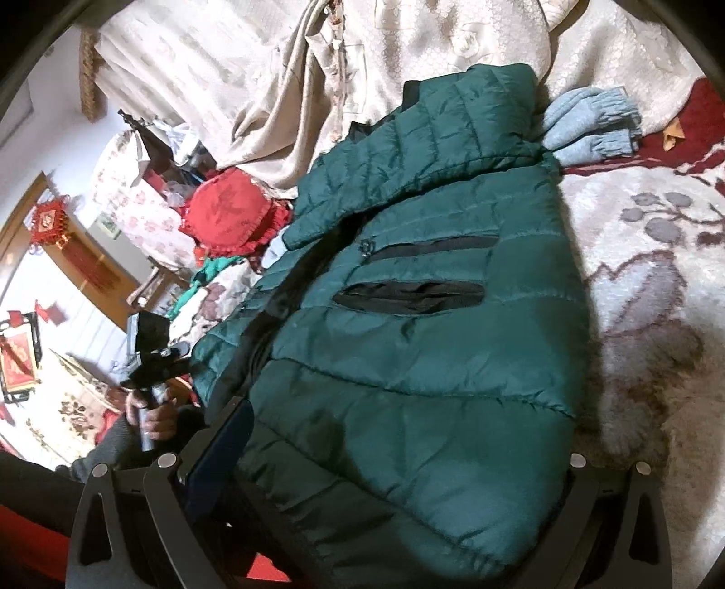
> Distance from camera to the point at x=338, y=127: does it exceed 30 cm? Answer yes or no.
yes
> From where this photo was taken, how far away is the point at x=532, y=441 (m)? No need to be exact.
0.07 m
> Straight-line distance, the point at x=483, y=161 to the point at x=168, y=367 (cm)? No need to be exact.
49 cm
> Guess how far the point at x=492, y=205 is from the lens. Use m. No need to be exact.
0.16 m
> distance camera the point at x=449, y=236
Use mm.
172 mm
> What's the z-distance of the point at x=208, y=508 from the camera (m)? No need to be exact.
0.06 m
